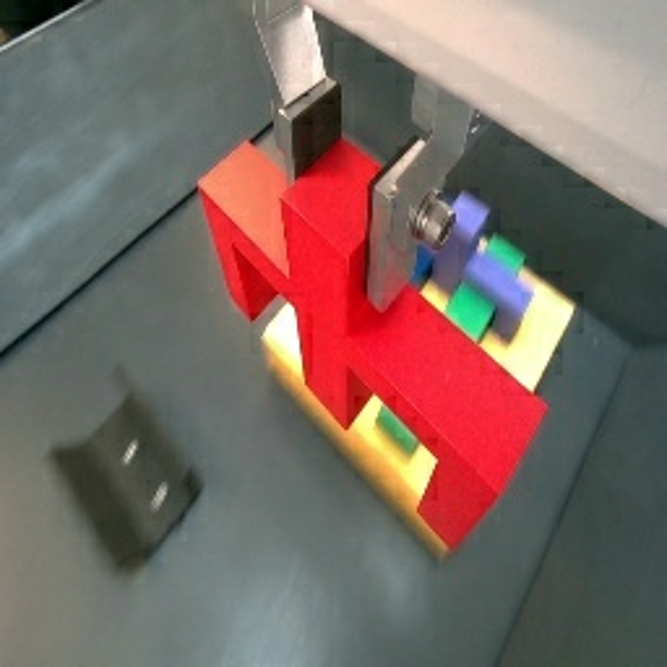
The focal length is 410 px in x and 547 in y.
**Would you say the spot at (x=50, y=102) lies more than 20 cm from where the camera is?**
yes

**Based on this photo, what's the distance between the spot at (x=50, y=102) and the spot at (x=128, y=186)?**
10.6 cm

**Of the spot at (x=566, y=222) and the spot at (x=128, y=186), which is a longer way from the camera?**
the spot at (x=128, y=186)

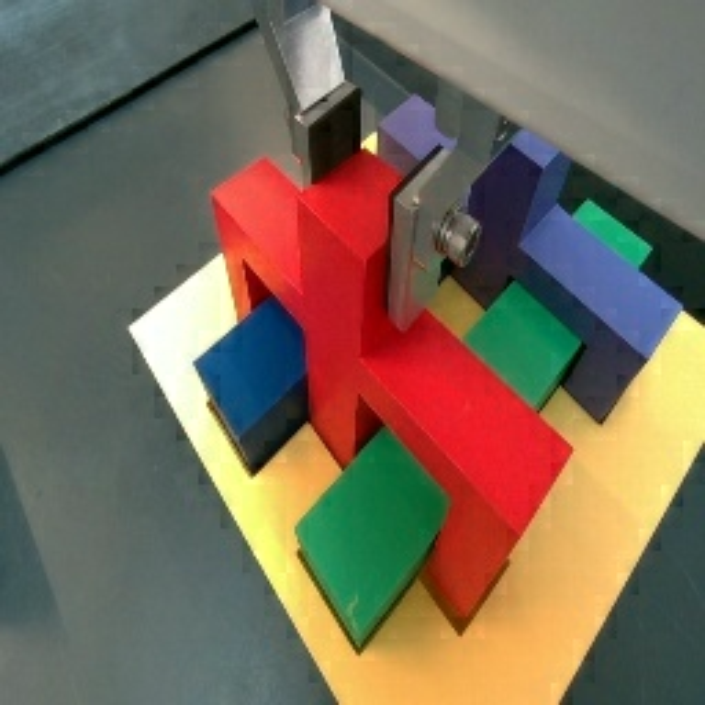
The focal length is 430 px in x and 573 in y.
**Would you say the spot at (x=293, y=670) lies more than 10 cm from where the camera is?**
yes

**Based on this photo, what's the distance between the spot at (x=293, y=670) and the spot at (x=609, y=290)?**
19.8 cm

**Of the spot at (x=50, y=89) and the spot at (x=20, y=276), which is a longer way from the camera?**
the spot at (x=50, y=89)

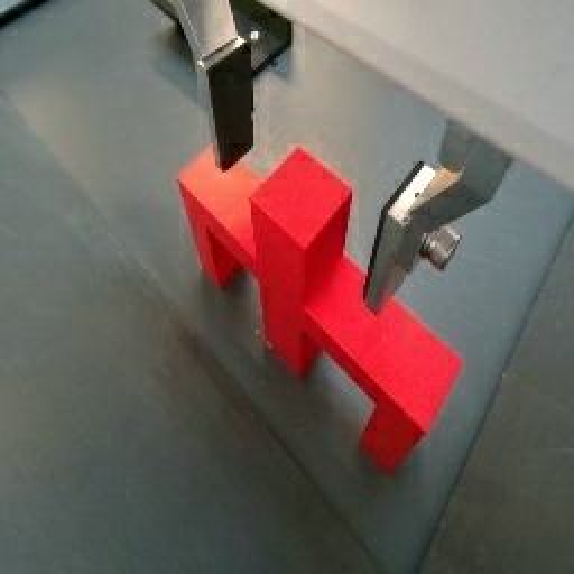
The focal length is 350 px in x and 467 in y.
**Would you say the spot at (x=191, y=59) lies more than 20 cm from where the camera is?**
yes

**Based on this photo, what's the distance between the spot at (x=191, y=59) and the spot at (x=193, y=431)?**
30.1 cm

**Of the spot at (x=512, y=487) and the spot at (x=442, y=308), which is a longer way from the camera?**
the spot at (x=442, y=308)

